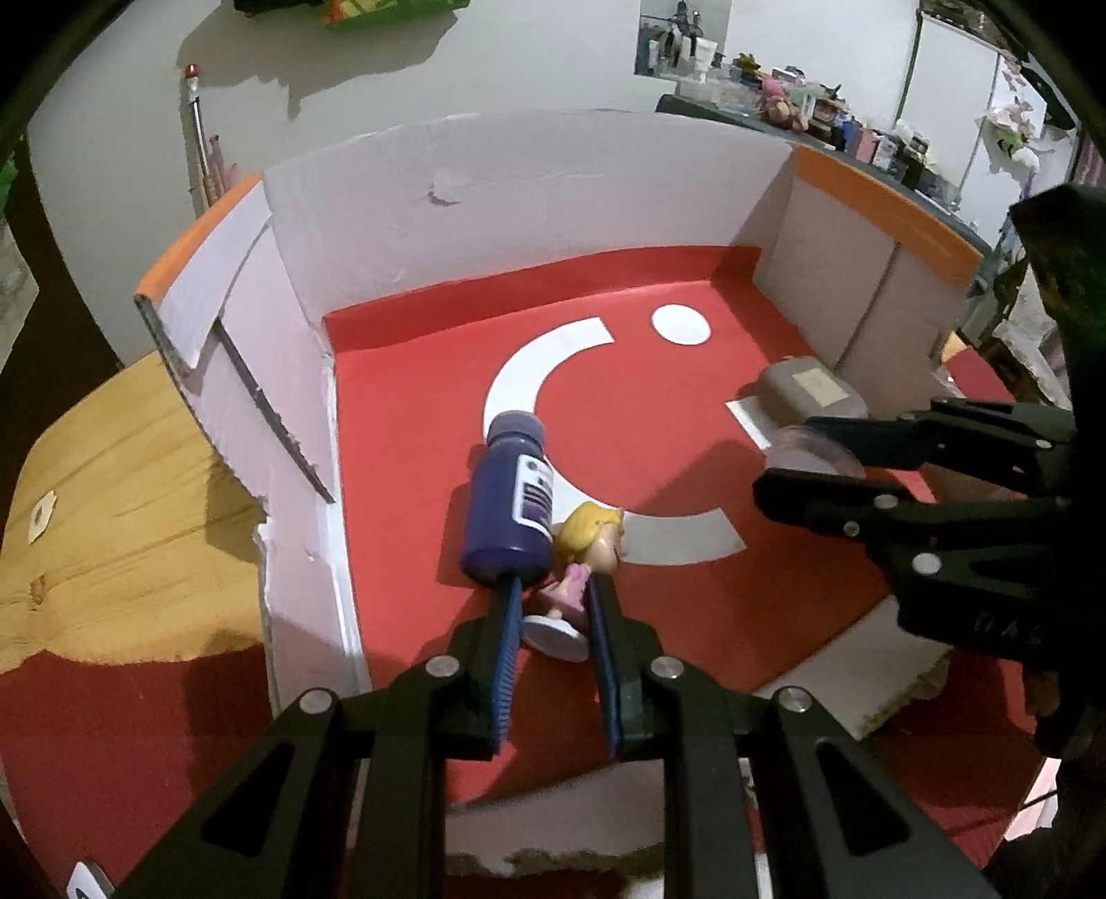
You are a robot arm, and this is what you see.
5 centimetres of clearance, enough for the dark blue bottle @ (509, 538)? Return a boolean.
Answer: true
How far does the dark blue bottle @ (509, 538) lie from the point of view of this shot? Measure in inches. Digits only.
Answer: 4.5
